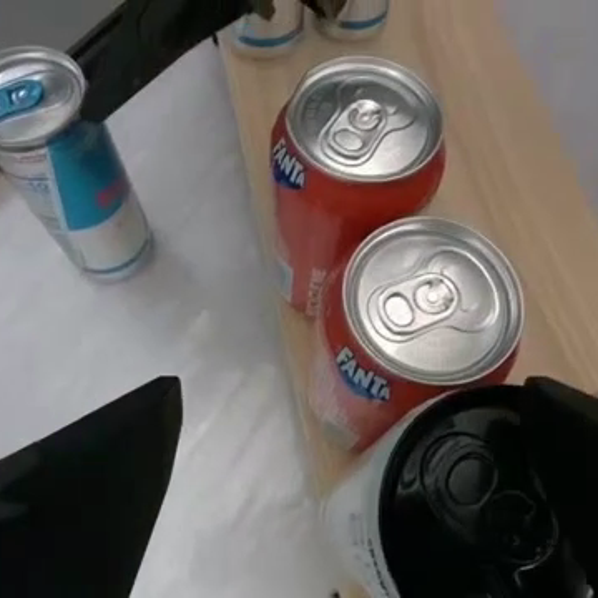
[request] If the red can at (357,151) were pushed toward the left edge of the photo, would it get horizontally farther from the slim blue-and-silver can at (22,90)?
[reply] No
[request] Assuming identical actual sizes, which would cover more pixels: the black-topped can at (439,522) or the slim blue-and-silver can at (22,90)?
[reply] The black-topped can
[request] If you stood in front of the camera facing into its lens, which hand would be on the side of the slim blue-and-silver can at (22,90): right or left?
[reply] Right
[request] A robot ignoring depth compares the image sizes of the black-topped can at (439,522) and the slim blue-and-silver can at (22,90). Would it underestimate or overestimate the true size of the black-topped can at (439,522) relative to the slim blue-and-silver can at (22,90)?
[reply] Overestimate
